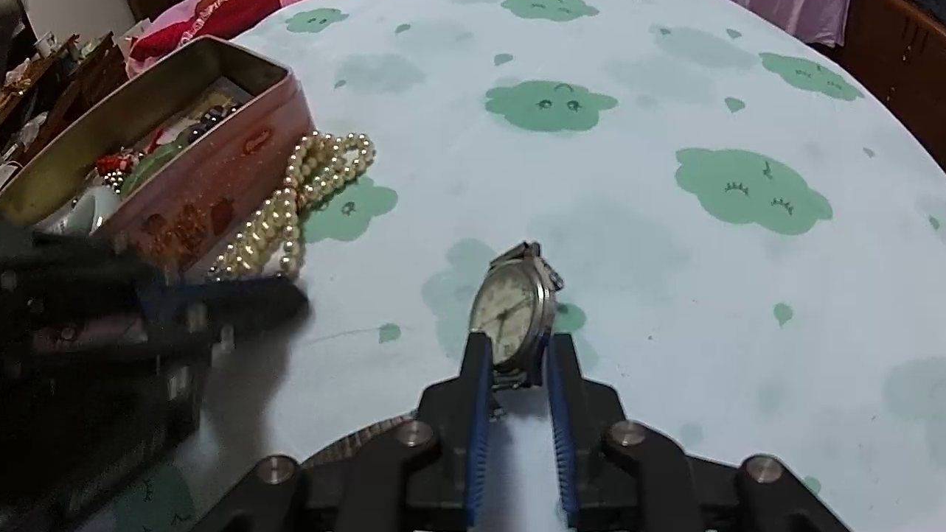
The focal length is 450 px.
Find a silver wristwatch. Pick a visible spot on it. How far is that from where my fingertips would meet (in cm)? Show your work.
Where the fingertips would meet: at (515, 357), depth ≈ 12.9 cm
Silver wristwatch: at (515, 297), depth ≈ 12.9 cm
Forward = object depth - fingertip depth = 12.9 - 12.9 = 0.0 cm
Right of the fingertips ≈ 0.0 cm
Down from the fingertips ≈ -1.8 cm
Straight-line distance = sqrt(forward^2 + right^2 + down^2) = sqrt(0.0^2 + 0.0^2 + (-1.8)^2) = 1.8 cm
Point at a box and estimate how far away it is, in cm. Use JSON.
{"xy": [195, 200], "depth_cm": 16.1}
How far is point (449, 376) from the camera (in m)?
0.136
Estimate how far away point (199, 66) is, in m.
0.249
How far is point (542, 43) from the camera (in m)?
0.260
